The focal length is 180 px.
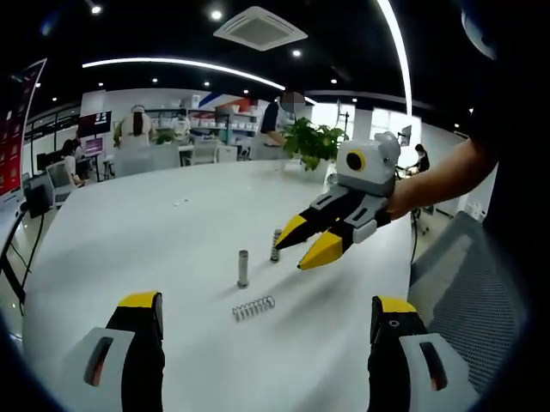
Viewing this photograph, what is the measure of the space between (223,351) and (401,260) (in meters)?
0.372

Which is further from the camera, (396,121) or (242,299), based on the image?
(396,121)

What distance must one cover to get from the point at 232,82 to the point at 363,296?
5502 millimetres

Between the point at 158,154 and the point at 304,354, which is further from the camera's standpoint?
the point at 158,154

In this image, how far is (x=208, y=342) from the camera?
14.9 centimetres

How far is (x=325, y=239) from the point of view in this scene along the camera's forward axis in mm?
178

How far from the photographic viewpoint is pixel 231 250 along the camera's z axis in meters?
0.313

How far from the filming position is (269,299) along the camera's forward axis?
0.219 meters

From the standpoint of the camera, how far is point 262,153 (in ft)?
5.104

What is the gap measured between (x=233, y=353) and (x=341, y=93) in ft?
18.767

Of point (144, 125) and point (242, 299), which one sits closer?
point (242, 299)

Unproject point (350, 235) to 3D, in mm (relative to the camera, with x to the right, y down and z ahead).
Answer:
(82, 24, 179)

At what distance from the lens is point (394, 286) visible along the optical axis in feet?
0.794

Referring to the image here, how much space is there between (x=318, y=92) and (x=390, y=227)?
5.498 meters

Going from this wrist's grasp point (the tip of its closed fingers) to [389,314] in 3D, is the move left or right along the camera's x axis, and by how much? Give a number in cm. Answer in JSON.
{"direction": "right", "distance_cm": 6.0}

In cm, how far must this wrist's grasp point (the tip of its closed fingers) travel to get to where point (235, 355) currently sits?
9.9

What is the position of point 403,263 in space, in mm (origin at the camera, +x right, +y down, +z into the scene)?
(275, 108, 299)

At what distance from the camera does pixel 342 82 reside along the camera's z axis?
142.45 inches

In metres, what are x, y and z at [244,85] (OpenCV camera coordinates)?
(-0.805, -3.662, 4.264)

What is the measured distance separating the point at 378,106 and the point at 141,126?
17.963 feet

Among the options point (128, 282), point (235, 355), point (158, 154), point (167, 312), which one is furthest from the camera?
point (158, 154)

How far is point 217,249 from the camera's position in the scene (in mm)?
312

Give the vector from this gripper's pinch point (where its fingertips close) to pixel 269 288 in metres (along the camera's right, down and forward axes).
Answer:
(-0.008, 0.048, 0.122)

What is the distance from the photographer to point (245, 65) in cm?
332.2

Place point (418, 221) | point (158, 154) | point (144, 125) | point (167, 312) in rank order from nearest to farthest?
point (167, 312)
point (158, 154)
point (144, 125)
point (418, 221)

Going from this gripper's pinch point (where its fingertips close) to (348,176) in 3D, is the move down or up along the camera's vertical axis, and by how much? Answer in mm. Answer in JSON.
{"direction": "up", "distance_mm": 105}
